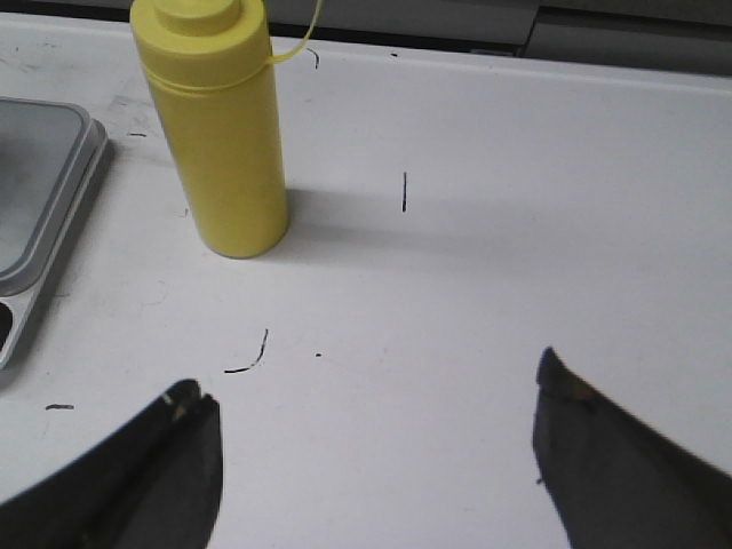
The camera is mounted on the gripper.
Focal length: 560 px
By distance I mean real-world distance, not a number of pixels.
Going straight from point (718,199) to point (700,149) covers 54 mm.
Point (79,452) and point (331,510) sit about 141 mm from each other.
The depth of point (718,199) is 439 mm.
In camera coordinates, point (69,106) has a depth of 396 mm.
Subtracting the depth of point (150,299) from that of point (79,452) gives -53 mm.
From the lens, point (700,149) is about 469 mm away.
